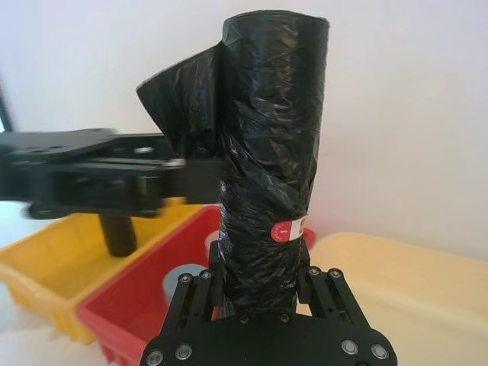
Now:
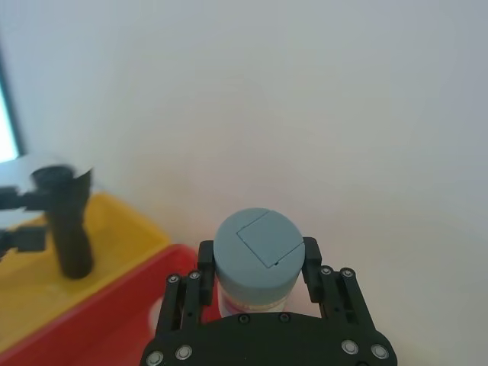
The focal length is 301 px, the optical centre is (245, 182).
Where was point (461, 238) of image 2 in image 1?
[405, 165]
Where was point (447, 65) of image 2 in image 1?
[365, 52]
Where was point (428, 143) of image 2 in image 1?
[367, 104]
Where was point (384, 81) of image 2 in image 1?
[329, 70]
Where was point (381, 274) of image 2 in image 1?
[360, 214]
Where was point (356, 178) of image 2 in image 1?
[325, 144]
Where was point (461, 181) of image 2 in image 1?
[393, 124]
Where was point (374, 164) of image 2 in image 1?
[335, 129]
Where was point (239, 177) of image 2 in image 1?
hidden
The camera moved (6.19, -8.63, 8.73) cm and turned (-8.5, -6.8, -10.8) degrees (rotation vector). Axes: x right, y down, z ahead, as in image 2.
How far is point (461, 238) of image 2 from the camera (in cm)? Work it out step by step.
In image 1: (405, 165)
Lens distortion: small
Corrected for the turn = (405, 165) rotated by (8.5, 6.8, 10.8) degrees = (461, 154)
Disparity in y = 154 - 238 = -84 px
Pixels from centre = 154 - 182 = -28 px
Depth = (focal length · move down - pixels from centre · move ahead) / disparity = (301 · (-8.63) - (-28) · 8.73) / (-84) = (-2597.63 - (-244.44)) / (-84) = -2353.19 / (-84) = 28.0 cm
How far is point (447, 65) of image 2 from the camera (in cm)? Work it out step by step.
In image 1: (365, 52)
Lens distortion: small
Corrected for the turn = (365, 52) rotated by (8.5, 6.8, 10.8) degrees = (451, 17)
Disparity in y = 17 - 65 = -48 px
Pixels from centre = 17 - 182 = -165 px
Depth = (focal length · move down - pixels from centre · move ahead) / disparity = (301 · (-8.63) - (-165) · 8.73) / (-48) = (-2597.63 - (-1440.45)) / (-48) = -1157.18 / (-48) = 24.1 cm
